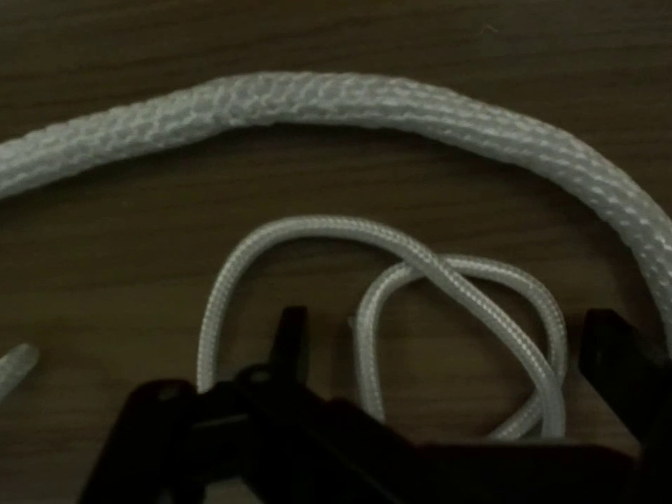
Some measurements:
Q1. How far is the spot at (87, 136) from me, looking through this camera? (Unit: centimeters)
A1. around 14.0 centimeters

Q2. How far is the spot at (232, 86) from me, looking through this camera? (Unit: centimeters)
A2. around 13.8 centimeters

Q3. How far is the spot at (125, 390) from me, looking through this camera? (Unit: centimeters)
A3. around 17.2 centimeters

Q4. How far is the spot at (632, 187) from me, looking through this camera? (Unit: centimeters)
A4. around 14.3 centimeters

